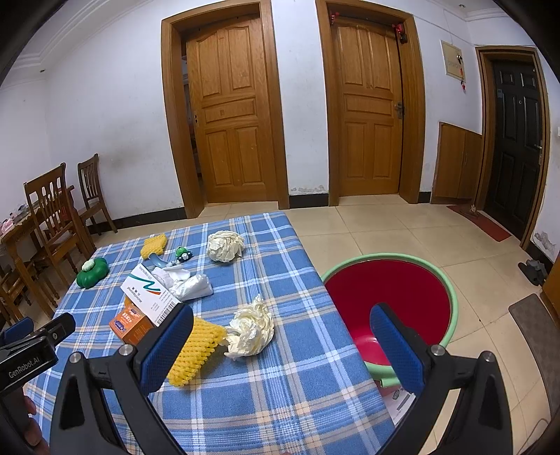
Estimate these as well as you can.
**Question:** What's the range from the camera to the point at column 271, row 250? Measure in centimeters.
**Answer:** 39.1 cm.

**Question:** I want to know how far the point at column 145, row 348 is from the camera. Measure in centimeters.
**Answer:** 6.6 cm.

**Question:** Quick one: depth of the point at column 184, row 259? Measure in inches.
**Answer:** 15.0 in.

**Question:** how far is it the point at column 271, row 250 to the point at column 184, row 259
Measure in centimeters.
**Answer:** 16.7 cm.

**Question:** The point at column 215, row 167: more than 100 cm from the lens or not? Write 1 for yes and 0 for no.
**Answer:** 1

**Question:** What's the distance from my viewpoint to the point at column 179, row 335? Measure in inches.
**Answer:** 3.5 in.

